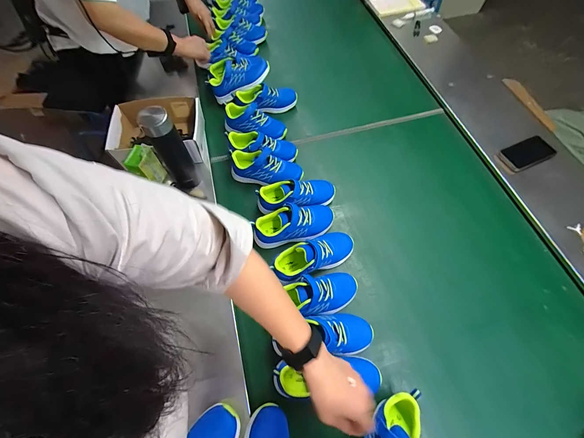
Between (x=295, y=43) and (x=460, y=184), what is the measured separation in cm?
88.7

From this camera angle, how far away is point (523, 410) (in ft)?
1.69

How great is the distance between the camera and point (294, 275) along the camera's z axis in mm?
582

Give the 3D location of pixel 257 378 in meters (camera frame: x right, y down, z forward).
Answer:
(-0.070, 0.326, 0.536)

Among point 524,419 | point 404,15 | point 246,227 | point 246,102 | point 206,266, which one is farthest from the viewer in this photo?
point 404,15

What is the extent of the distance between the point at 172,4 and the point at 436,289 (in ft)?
5.31

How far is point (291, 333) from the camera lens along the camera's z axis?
0.34 metres

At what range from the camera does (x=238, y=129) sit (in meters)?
0.80

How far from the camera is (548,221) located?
2.160ft

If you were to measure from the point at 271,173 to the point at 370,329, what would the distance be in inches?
17.56

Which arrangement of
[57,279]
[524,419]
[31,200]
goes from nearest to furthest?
[31,200], [57,279], [524,419]

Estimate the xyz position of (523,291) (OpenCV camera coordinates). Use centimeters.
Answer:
(52.9, 16.6, 60.1)

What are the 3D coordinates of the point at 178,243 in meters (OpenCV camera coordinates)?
(-0.106, 0.023, 0.245)

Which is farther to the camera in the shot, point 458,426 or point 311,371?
point 458,426

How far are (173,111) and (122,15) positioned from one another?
0.822 feet

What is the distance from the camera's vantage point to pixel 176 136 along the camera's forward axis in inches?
26.46

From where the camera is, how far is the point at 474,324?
2.013 feet

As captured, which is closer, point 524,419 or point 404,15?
point 524,419

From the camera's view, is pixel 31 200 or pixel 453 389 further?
pixel 453 389

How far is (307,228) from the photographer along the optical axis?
64.0cm

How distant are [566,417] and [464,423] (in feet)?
0.57

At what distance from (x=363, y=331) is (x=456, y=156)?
1.765 feet

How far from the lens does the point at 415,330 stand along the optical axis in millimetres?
617
